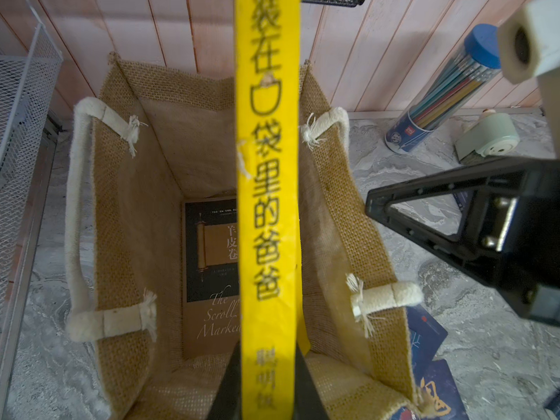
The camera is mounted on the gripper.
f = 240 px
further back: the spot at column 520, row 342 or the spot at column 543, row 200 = the spot at column 520, row 342
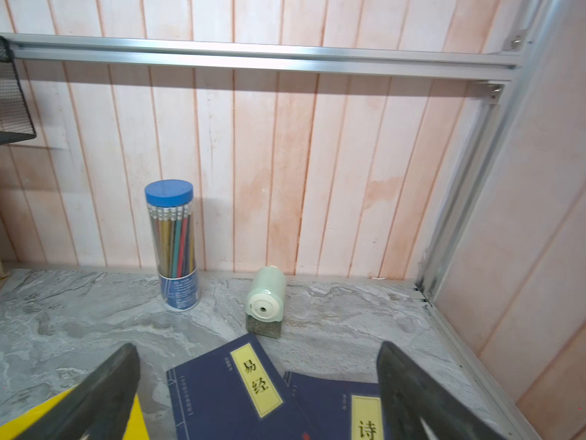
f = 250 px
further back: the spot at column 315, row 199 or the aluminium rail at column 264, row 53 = the spot at column 315, row 199
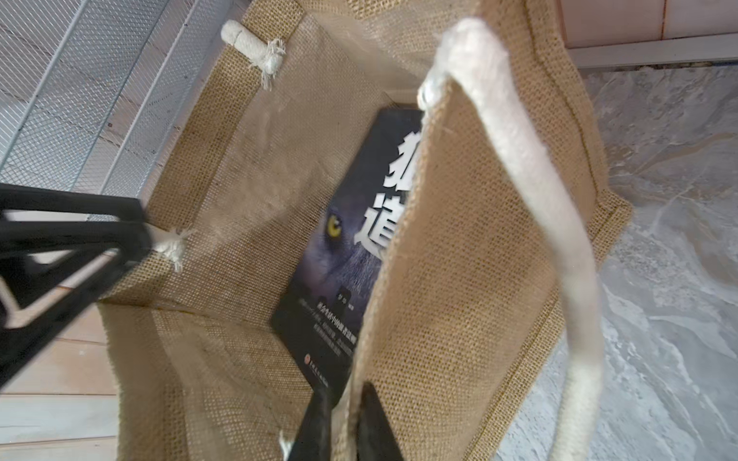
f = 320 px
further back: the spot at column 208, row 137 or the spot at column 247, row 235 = the spot at column 247, row 235
